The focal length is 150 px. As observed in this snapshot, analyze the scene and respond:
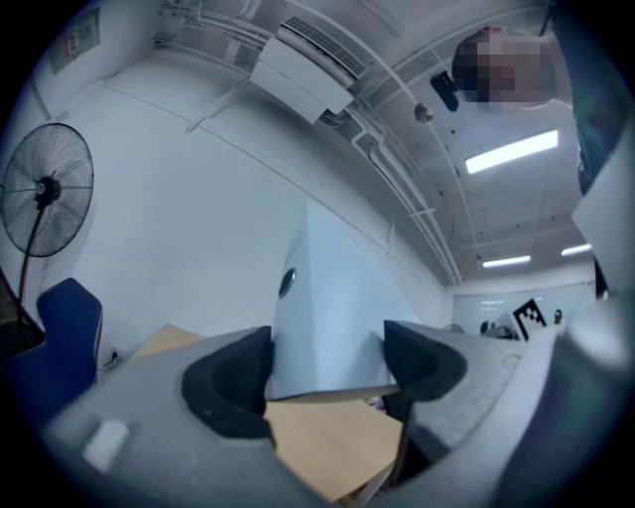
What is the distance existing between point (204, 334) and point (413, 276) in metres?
2.935

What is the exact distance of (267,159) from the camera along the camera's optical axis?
3.720ft

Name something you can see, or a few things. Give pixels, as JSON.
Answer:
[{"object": "folder", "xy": [327, 309]}]

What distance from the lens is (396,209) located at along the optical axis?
2.428 m

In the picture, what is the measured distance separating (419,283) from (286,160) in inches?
117.30

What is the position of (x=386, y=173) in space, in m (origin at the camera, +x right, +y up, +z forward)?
(0.703, 0.870, 1.475)

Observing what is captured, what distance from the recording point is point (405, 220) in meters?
2.589

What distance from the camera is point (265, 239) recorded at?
3.444ft

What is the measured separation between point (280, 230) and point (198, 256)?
0.596 metres

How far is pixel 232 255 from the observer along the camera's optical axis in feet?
2.952

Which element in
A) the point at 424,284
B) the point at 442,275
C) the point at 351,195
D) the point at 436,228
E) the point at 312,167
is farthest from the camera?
the point at 442,275

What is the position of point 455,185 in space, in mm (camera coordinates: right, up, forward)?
(2386, 1198, 2028)

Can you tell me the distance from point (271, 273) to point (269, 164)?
3.017 feet

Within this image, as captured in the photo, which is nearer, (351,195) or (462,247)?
(351,195)

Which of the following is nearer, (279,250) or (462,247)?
(279,250)

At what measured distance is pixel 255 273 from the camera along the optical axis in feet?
3.199

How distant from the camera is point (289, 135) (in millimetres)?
1316

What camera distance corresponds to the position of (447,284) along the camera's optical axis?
3996mm
